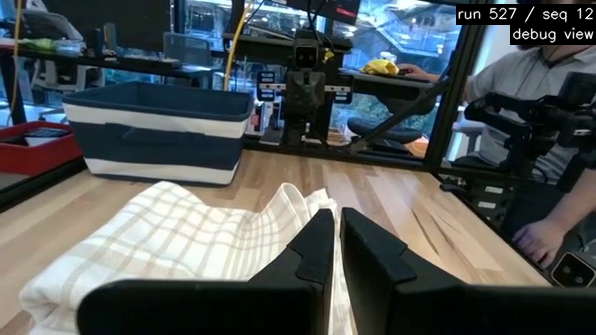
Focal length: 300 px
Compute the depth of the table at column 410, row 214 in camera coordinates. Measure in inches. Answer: 23
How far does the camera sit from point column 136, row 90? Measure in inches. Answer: 30
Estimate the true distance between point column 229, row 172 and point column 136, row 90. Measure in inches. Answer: 15
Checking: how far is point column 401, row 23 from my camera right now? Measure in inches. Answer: 114
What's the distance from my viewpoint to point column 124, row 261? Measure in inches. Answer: 10
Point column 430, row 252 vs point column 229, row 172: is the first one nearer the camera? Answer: Yes.
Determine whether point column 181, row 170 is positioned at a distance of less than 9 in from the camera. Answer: No.
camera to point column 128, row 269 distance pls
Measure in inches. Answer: 10
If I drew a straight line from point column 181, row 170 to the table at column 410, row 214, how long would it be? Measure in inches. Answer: 17
